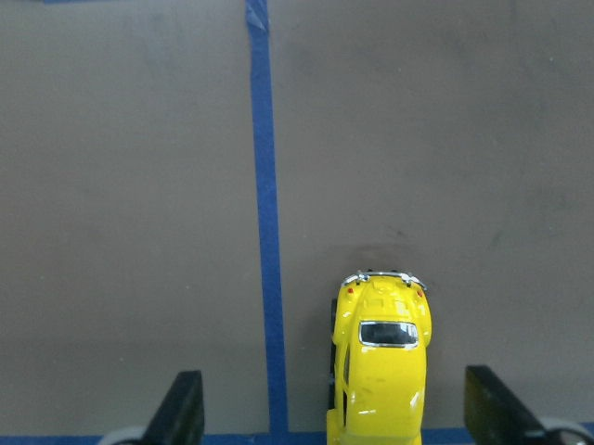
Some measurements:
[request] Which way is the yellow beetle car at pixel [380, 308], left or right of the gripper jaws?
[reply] Right
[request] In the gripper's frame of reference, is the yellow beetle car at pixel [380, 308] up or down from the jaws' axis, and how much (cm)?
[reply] Up by 1.6 centimeters
